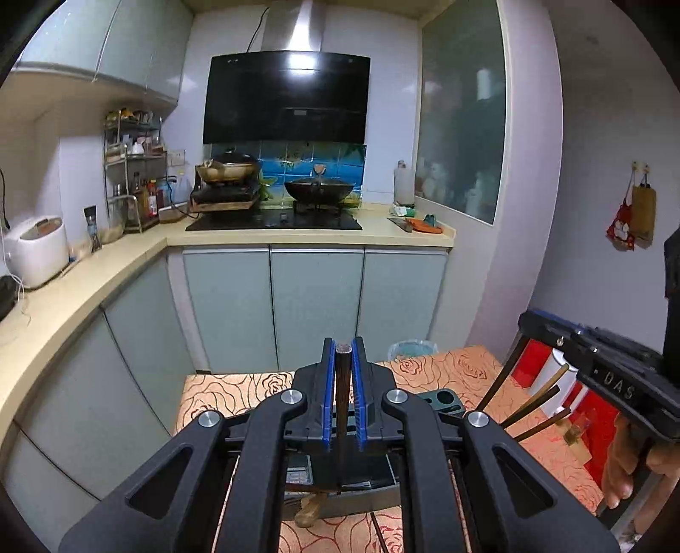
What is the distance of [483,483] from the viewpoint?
4.3 centimetres

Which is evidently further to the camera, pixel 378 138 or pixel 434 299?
pixel 378 138

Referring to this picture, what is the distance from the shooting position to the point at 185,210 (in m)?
1.161

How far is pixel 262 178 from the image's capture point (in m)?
1.335

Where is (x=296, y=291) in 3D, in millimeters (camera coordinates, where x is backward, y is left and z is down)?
(-1048, 176, 36)

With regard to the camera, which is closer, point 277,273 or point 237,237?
point 237,237

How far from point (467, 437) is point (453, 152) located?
1224mm

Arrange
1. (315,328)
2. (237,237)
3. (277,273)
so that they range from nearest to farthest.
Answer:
1. (237,237)
2. (277,273)
3. (315,328)

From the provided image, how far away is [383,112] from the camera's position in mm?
1253

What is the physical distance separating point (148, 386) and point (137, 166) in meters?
1.009

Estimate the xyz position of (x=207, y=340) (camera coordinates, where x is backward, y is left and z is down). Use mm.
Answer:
(-1096, 620, 271)

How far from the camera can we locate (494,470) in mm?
45

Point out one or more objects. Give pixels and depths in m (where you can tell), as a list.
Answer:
- black wok (318,189): 1.019 m
- wooden handle (309,511)
- dark brown chopstick (342,409)
- dark grey utensil holder (340,484)
- tabletop (451,369): 0.489 m

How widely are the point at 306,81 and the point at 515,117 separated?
3.240 ft

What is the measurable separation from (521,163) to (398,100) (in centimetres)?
91.5

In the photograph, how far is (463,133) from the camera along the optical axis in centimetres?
88.6

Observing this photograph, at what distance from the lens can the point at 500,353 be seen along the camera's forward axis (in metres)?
1.022

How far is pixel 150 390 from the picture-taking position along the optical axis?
690 mm
